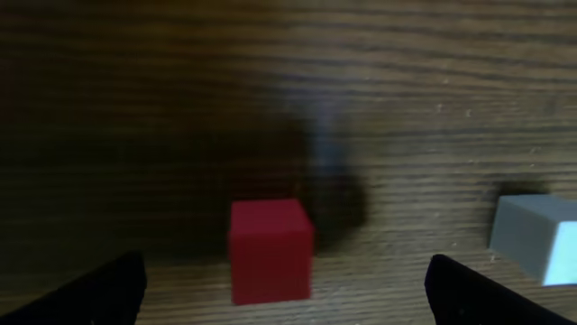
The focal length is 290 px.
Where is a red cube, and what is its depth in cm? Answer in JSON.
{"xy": [270, 250], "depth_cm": 8.8}
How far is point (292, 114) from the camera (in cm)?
10.9
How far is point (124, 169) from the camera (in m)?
0.106
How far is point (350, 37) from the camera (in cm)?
10.5
